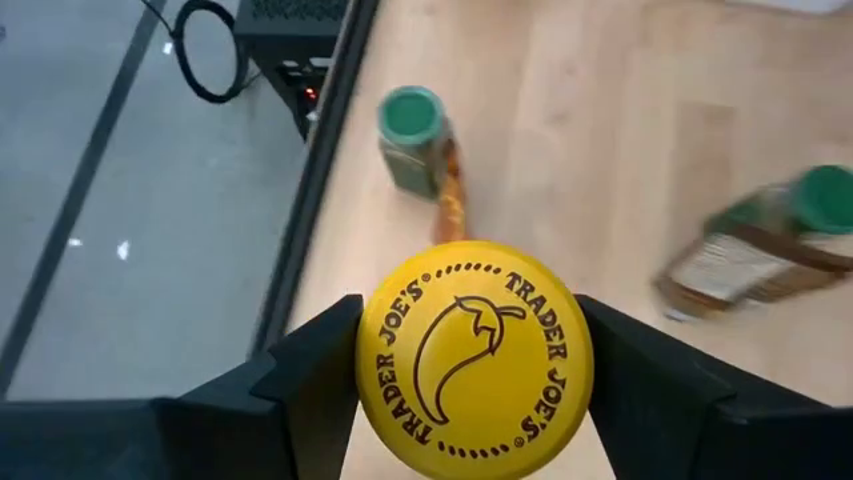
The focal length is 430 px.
Which would a tape measure from the camera show a bigger reading for, the yellow lid at (x=475, y=347) or the green-lidded jar at (x=416, y=135)?
a: the green-lidded jar
b: the yellow lid
Answer:
a
Towing the yellow lid at (x=475, y=347) and the green-lidded jar at (x=416, y=135) away from the lens together, is the yellow lid at (x=475, y=347) the trailing one?
a: yes
b: no
Answer:
a
